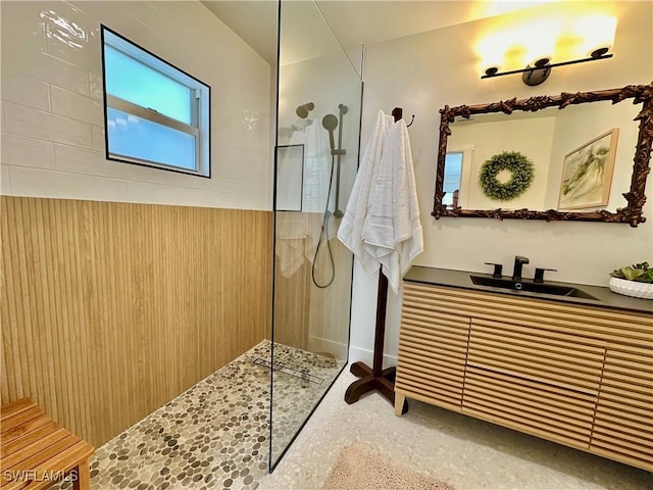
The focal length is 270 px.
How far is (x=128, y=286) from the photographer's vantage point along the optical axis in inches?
57.0

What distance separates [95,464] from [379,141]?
2257 millimetres

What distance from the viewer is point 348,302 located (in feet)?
7.41

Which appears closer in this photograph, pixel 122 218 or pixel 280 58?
pixel 280 58

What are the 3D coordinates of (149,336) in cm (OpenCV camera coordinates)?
(-103, 53, 158)

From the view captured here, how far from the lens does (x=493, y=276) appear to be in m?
1.75

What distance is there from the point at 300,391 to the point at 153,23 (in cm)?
227

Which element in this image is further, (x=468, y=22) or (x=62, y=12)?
(x=468, y=22)

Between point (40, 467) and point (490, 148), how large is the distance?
100 inches

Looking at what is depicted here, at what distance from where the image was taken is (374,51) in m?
2.03

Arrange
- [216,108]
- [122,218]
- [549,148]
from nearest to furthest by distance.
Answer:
[122,218] → [549,148] → [216,108]

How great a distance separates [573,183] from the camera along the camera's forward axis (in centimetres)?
162

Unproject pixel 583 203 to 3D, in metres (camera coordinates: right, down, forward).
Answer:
(1.51, -0.24, 1.59)

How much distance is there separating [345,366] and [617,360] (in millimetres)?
1623

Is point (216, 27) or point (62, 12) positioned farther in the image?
point (216, 27)

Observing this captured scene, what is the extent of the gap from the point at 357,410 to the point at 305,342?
551 mm

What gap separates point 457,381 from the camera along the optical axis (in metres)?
1.54

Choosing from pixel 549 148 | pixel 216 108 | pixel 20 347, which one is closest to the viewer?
pixel 20 347

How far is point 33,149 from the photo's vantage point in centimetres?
109

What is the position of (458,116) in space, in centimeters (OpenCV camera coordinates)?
(89, -86, 182)

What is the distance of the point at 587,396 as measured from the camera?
4.27 ft

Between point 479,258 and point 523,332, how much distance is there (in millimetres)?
596

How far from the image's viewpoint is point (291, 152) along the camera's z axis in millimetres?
1405
